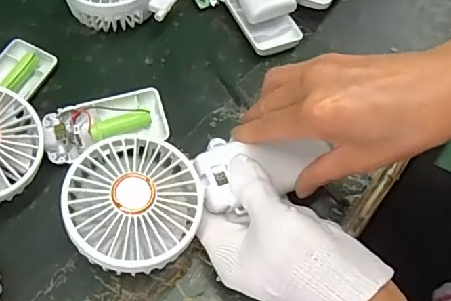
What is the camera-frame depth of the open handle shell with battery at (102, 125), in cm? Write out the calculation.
Edges: (44, 142), (164, 112)
True size across the line of sight ≈ 9.8 cm
Size in the image = sqrt((164 - 44)^2 + (142 - 112)^2) = 124 px
Focal length ≈ 490 px
Depth = focal length * true size / size in the image = 490 * 9.8 / 124 = 38.7 cm
